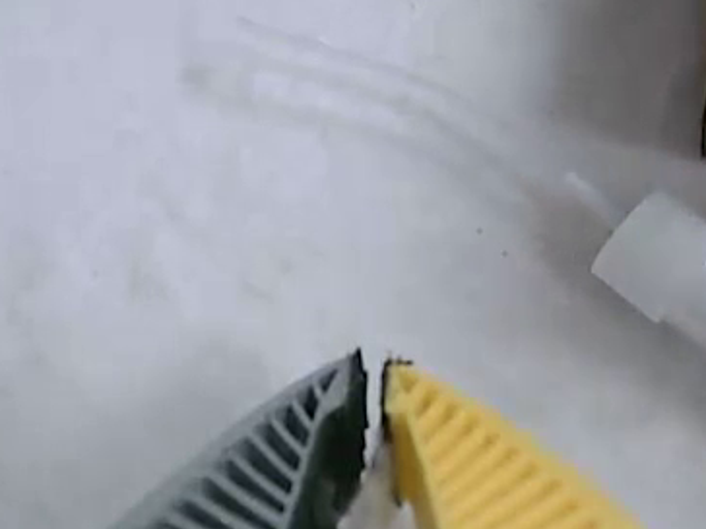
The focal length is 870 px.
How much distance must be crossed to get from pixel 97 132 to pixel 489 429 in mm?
143

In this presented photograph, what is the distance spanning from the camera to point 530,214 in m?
0.190

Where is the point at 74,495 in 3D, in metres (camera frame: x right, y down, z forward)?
(-0.055, 0.046, 0.183)

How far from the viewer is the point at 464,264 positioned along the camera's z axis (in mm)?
188

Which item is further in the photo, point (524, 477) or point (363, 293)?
point (363, 293)

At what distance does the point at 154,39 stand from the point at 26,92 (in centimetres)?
3.5

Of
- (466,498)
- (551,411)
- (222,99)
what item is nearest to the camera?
(466,498)

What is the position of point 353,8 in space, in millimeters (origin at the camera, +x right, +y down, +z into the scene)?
(0, -66, 222)

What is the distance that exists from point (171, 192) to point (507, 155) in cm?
7.9

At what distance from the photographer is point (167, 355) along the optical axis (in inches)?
7.55

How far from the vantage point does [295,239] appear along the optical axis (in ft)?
0.649

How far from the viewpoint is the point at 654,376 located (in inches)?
6.74

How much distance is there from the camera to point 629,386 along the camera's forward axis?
171mm

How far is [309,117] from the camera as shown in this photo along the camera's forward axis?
8.29 inches

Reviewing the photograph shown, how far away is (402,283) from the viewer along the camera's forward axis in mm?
189

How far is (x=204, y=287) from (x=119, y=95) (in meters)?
0.060

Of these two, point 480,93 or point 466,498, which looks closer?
point 466,498

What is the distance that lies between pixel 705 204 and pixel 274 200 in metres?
0.096

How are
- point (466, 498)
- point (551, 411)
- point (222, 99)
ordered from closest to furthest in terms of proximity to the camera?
point (466, 498), point (551, 411), point (222, 99)

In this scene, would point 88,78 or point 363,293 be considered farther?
point 88,78

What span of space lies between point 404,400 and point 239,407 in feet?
0.225

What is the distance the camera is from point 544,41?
0.208 meters

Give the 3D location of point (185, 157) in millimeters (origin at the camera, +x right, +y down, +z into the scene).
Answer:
(-40, -26, 212)
